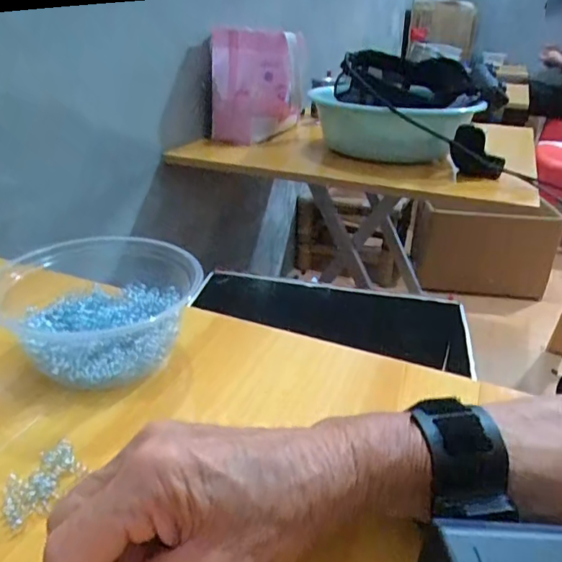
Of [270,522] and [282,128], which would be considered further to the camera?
[282,128]

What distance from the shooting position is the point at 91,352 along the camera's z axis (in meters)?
0.33

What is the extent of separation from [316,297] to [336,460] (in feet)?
1.91

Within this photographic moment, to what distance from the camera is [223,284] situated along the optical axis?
810mm

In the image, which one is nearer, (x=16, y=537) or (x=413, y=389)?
(x=16, y=537)

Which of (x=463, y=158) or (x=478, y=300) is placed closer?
(x=463, y=158)

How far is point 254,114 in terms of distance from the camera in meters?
0.95

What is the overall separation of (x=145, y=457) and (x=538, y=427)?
0.18 meters

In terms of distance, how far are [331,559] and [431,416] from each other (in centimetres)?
7.8

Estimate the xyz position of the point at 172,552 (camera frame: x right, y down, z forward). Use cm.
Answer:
(-4.1, 10.1, 19.1)

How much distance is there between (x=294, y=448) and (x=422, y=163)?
74.5cm

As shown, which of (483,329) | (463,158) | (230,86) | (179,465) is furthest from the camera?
(483,329)

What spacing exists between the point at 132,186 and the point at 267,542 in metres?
0.72

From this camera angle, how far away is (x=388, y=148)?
2.848ft

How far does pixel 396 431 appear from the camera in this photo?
0.23 m

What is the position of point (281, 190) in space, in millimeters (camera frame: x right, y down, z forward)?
(1, -254, 1431)

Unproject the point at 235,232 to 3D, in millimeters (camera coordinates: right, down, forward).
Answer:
(-125, -135, 1412)

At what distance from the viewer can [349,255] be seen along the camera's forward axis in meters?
1.59

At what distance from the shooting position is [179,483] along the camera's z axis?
18.5 centimetres

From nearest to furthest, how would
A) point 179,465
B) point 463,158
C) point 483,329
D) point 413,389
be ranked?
point 179,465
point 413,389
point 463,158
point 483,329

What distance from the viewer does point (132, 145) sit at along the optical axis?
804mm

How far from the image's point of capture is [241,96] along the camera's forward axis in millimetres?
948
